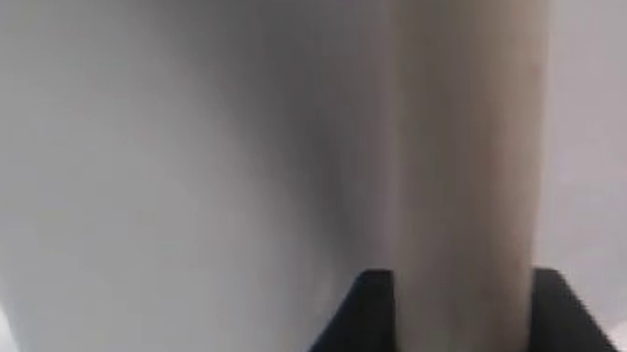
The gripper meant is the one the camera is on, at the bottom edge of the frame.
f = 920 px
Where is the tray at (139, 49) left-right relative to the gripper fingers, and how far (cm)? Digits only. Use signs: + is left.
+4
For alignment with the tray at (139, 49), how much vertical motion in the tool frame does the gripper need (cm)? Digits only. Positive means down.
-4
